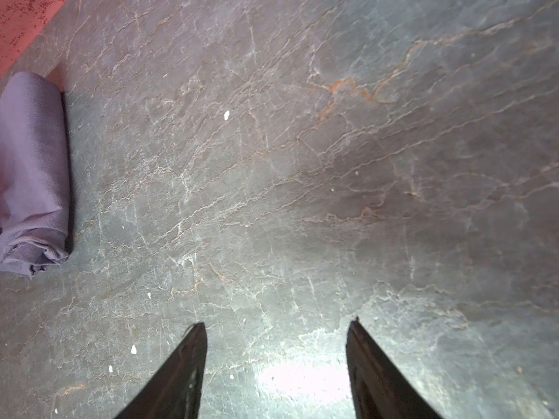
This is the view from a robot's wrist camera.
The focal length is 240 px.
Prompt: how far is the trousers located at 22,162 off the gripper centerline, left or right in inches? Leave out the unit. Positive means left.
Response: 13.9

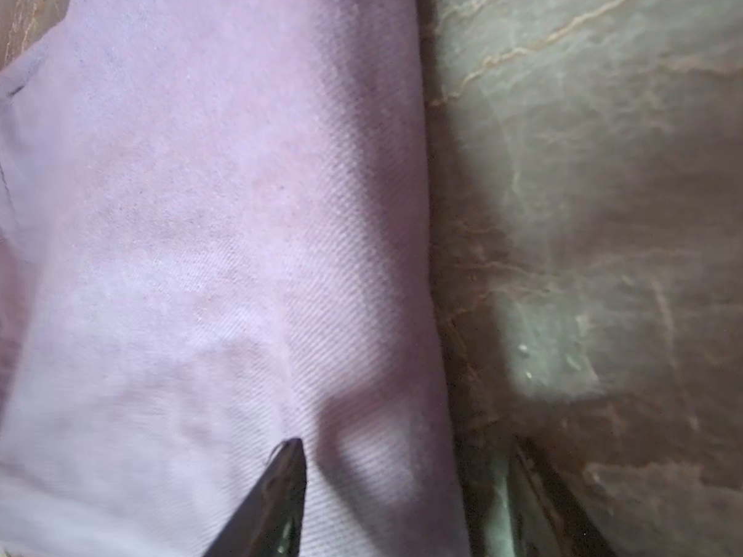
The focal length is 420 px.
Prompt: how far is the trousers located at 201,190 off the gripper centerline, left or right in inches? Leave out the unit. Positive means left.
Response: 2.3

